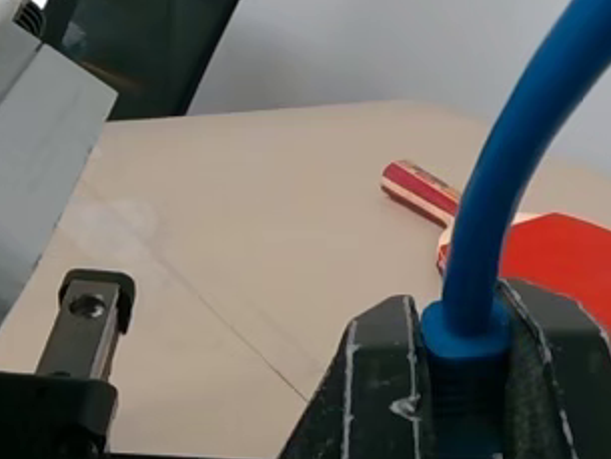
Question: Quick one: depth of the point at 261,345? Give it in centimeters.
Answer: 36.1 centimeters

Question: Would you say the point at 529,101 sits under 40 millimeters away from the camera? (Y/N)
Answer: N

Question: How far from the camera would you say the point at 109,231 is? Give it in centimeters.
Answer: 46.4 centimeters

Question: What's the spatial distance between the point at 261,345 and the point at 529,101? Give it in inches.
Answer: 12.0 inches

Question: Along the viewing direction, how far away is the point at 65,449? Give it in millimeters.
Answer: 116 millimeters

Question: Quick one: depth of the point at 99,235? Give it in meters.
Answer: 0.457 meters

